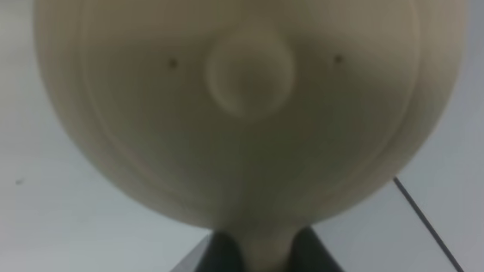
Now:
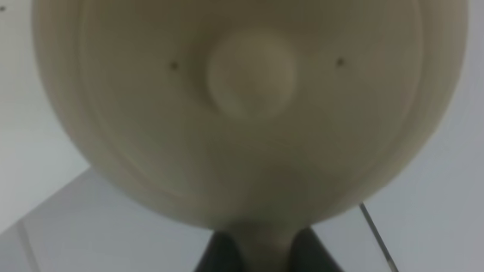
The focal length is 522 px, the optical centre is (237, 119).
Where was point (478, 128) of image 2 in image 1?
out of view
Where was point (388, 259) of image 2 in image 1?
out of view
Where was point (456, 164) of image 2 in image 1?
out of view
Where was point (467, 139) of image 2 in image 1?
out of view
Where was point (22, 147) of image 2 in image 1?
[103, 245]
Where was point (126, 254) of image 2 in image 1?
out of view
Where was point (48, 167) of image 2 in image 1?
[131, 269]
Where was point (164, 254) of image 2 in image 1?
out of view
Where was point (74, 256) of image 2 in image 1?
out of view
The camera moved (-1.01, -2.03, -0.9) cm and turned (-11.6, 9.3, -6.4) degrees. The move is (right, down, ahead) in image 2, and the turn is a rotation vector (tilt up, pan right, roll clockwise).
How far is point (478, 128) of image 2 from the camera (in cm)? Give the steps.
Same point in image 1: out of view, so can't triangulate
Estimated depth ≈ 44.3 cm
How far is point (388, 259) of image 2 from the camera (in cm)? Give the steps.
Same point in image 1: out of view, so can't triangulate
Estimated depth ≈ 48.9 cm
